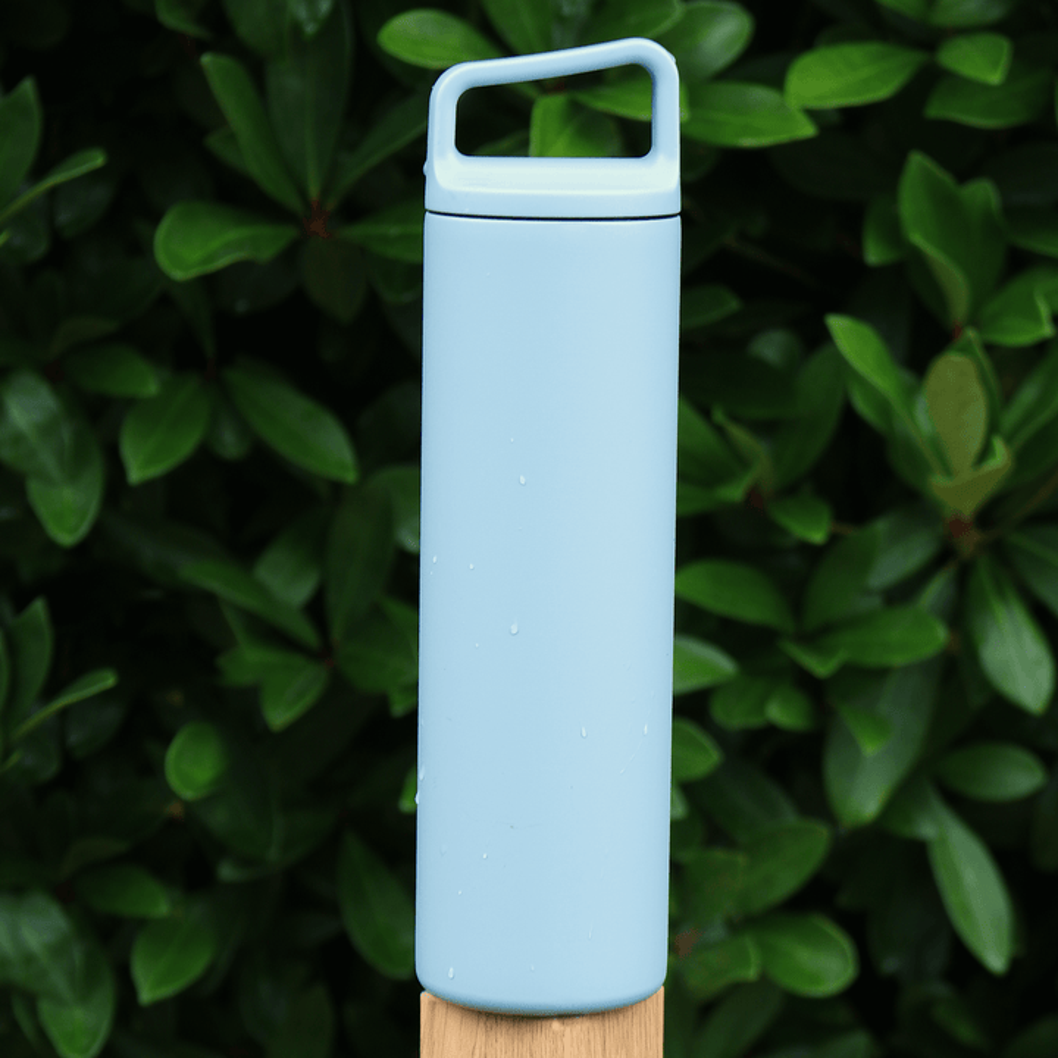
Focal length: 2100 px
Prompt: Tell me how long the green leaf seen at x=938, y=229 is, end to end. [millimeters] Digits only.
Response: 72

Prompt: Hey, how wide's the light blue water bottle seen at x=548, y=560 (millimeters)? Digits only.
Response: 66

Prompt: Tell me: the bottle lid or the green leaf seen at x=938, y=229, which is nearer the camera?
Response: bottle lid

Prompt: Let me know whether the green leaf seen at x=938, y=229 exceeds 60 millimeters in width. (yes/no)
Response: No.

